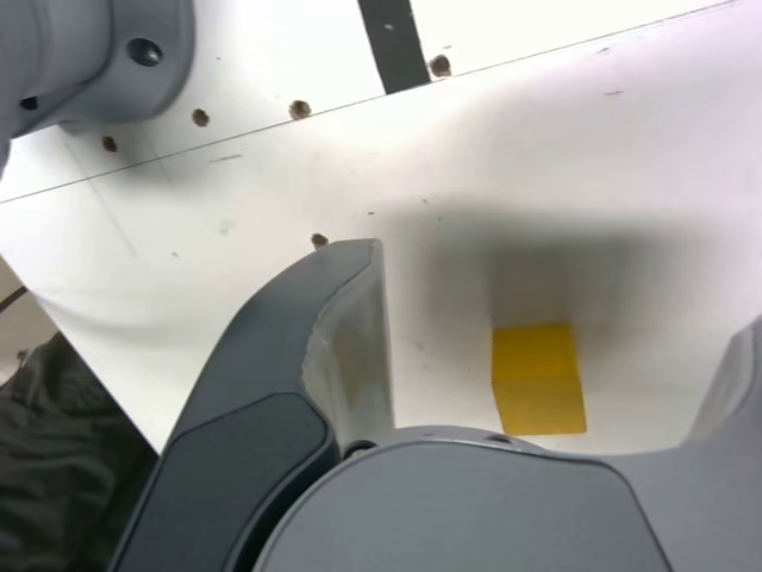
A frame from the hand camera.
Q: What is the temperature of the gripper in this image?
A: The temperature of the gripper cannot be determined from the photo.
Q: Work out whether the object @ (393, 42) or the yellow cube @ (538, 379) is the more distant one.
A: The yellow cube
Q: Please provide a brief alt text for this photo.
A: Grey robot gripper above a yellow block
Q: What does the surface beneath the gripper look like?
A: It is a flat, white surface with scuff marks, a thin dark seam and several small holes.
Q: Grasp planning: width of the yellow cube @ (538, 379)? No need to be exact.
A: 4 centimeters
